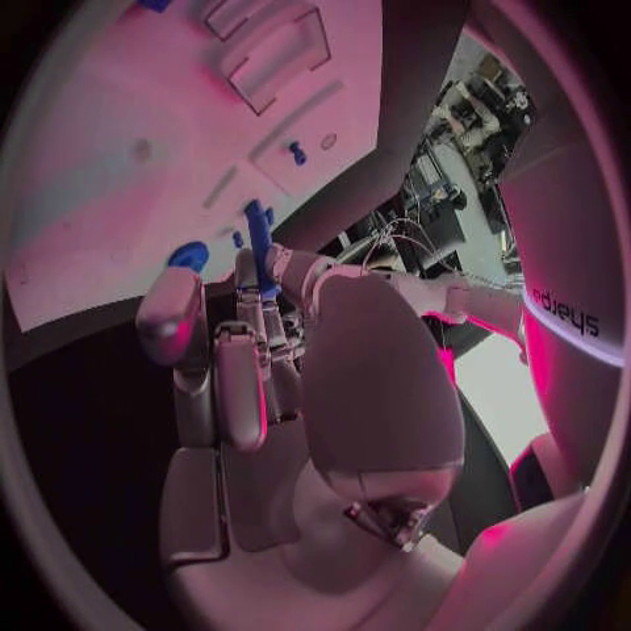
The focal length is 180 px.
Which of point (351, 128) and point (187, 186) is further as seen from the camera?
point (351, 128)

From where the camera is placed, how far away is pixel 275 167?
177 millimetres

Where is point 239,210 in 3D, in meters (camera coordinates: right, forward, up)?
(-0.095, 0.212, 0.112)

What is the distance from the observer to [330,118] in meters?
0.149

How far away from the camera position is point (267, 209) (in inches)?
9.49

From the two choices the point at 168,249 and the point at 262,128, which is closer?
the point at 262,128

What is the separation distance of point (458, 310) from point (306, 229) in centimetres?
44.1

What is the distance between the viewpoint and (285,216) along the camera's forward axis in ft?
1.007

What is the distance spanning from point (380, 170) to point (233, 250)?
35.1 cm

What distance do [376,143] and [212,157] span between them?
264 millimetres

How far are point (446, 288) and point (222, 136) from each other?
527mm

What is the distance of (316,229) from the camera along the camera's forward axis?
1.570ft

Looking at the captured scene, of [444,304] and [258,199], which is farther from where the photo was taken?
[444,304]

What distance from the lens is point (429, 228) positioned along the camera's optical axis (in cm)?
120.8

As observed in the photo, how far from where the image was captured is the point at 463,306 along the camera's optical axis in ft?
1.217

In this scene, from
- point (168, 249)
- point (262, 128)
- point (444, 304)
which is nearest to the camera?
point (262, 128)

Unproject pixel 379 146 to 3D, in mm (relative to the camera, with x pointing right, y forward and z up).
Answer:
(123, 248, 241)

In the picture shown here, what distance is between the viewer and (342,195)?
364 millimetres

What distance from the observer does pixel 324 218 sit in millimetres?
440

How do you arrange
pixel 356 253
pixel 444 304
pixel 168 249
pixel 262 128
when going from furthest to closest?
pixel 356 253 → pixel 444 304 → pixel 168 249 → pixel 262 128

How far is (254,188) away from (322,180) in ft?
0.427

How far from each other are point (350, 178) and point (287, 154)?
0.626ft

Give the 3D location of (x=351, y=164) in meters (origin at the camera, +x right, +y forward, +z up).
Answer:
(0.073, 0.266, 0.212)
